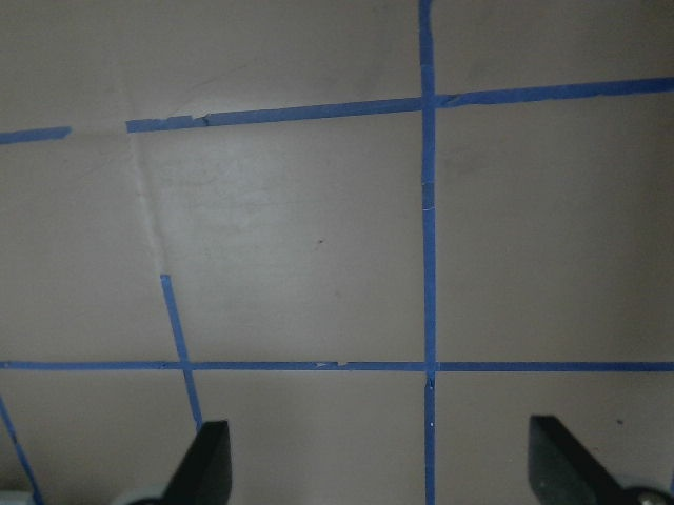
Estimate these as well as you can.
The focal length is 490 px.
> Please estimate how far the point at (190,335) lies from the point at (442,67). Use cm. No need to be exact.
Somewhere around 34 cm.
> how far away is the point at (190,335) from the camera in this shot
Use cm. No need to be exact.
It's 49 cm away.
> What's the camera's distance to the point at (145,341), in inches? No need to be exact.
It's 20 in away.
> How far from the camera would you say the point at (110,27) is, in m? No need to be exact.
The depth is 0.38 m.
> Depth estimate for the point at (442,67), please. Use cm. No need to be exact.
That's 36 cm.
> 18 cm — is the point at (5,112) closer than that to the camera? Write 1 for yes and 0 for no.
0
